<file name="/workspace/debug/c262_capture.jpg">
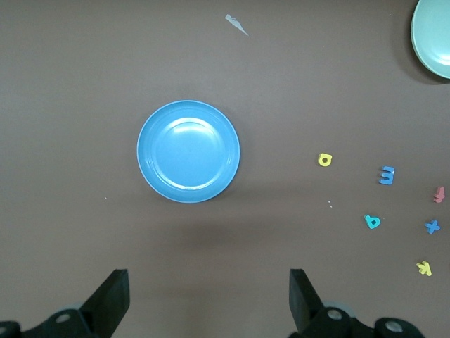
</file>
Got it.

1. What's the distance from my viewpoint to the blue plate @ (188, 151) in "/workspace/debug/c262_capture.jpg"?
53.8 centimetres.
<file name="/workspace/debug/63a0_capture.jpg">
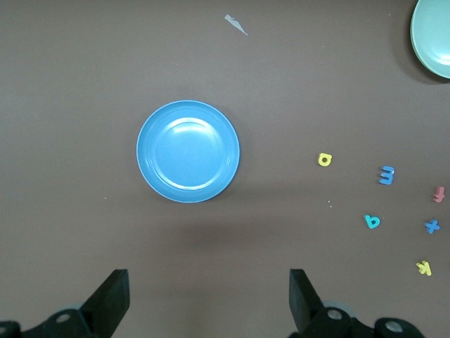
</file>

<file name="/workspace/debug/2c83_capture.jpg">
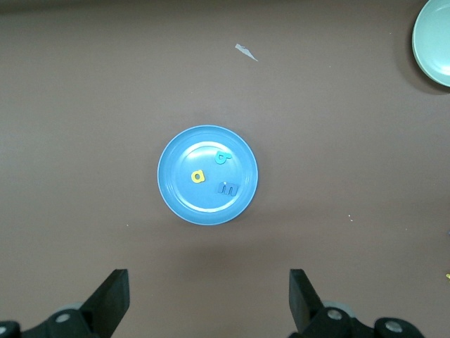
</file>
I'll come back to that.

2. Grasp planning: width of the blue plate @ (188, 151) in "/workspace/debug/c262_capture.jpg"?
19.9 centimetres.
